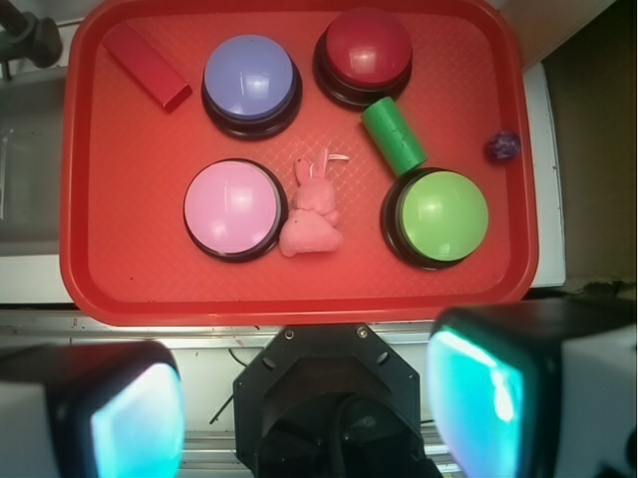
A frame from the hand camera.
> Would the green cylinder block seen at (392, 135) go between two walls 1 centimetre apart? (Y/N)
N
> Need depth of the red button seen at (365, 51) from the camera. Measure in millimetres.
250
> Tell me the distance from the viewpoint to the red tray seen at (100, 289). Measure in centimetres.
27.1
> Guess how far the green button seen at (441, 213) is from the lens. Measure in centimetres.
25.1
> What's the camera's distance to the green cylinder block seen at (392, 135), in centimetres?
25.9
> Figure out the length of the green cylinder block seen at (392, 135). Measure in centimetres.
6.1
